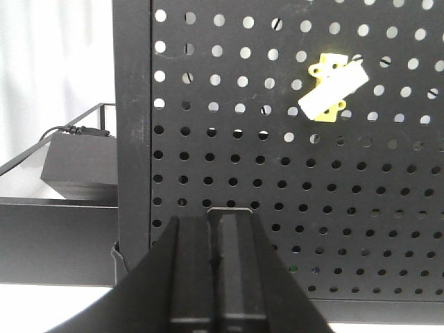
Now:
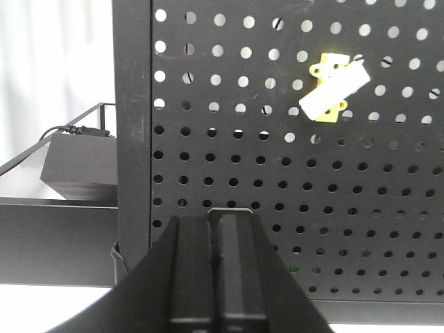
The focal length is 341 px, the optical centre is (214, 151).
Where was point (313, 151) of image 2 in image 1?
[313, 151]
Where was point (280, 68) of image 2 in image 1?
[279, 68]
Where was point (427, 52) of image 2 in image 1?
[425, 52]
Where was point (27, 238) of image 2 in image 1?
[27, 238]
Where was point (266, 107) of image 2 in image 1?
[266, 107]
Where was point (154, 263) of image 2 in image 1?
on the gripper
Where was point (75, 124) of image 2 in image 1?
[75, 124]
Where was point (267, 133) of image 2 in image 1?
[266, 133]
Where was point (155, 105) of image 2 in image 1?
[155, 104]
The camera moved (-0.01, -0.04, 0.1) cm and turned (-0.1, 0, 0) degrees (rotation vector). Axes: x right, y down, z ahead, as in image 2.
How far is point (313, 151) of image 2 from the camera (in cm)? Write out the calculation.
Same point in image 1: (313, 151)
Lens distortion: small
Without the rotation = (313, 151) rotated by (0.1, 0, 0) degrees = (313, 150)
Disparity in y = 150 − 151 = -1 px, too small to triangulate
Estimated depth ≈ 20.8 cm
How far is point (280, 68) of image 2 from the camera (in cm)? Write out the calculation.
Same point in image 1: (279, 68)
Lens distortion: small
Without the rotation = (279, 68) rotated by (0.1, 0, 0) degrees = (279, 67)
Disparity in x = 279 − 280 = -1 px, too small to triangulate
Estimated depth ≈ 19.1 cm
